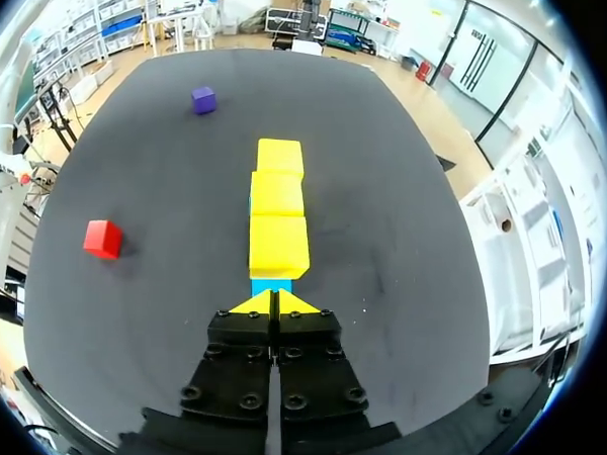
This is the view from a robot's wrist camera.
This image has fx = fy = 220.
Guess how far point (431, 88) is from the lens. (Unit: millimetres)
2913mm

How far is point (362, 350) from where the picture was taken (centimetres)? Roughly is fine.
18cm

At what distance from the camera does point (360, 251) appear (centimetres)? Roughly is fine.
22cm

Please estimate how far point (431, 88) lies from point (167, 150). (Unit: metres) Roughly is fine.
4.57m

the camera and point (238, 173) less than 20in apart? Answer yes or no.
yes

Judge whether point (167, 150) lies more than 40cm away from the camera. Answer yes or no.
no

